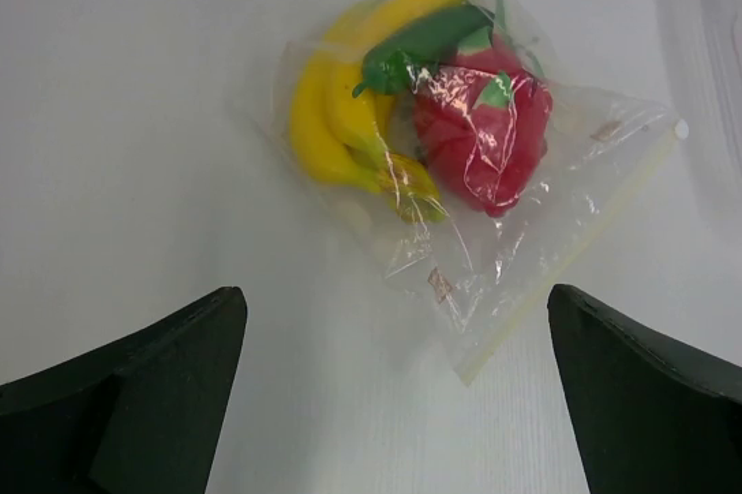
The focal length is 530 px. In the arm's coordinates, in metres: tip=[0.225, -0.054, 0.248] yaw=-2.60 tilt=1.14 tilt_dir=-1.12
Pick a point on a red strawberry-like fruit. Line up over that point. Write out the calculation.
Red strawberry-like fruit: at (487, 137)
Spot straight below the gripper: (334, 346)
Gap right in the picture ≈ 0.087 m
Gap up in the picture ≈ 0.126 m
Picture right, in the arm's axes = (cos(yaw), sin(yaw)) = (cos(-2.60), sin(-2.60)) = (-0.857, -0.516)
Picture up, in the arm's axes = (-sin(yaw), cos(yaw)) = (0.516, -0.857)
Move = gap right × picture right + gap up × picture up = 0.087 × (-0.857, -0.516) + 0.126 × (0.516, -0.857) = (-0.010, -0.153) m
New position = tip + move = (0.225, -0.054) + (-0.010, -0.153) = (0.215, -0.207) m
Length of the move = √((-0.010)² + (-0.153)²) = 0.153 m
Lined up before the move (within 0.02 m)? 0.153 ≥ 0.02, so no
